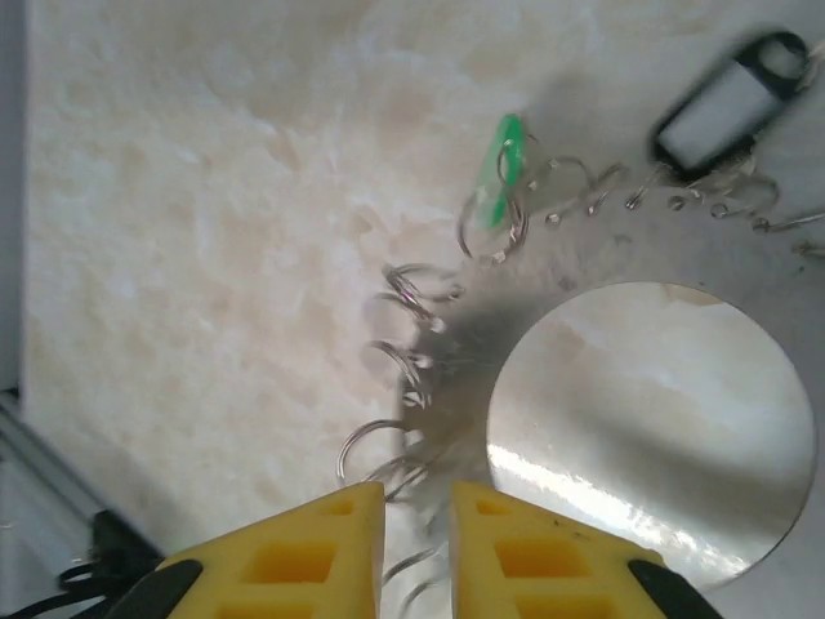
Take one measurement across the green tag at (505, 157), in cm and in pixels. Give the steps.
Actual size ≈ 4.1 cm
Edges: (480, 221), (521, 120)
Size in the image = √((521 - 480)² + (221 - 120)²) = 109 px
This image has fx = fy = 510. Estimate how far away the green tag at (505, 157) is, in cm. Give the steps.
Distance from the camera = focal length × actual size / size in the image = 510 × 4.1 / 109 = 19.2 cm
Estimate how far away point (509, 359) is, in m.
0.203
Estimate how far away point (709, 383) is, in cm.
16.6
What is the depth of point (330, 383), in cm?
25.8
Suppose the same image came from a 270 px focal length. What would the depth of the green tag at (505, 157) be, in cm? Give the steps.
Distance from the camera = focal length × actual size / size in the image = 270 × 4.1 / 109 = 10.2 cm
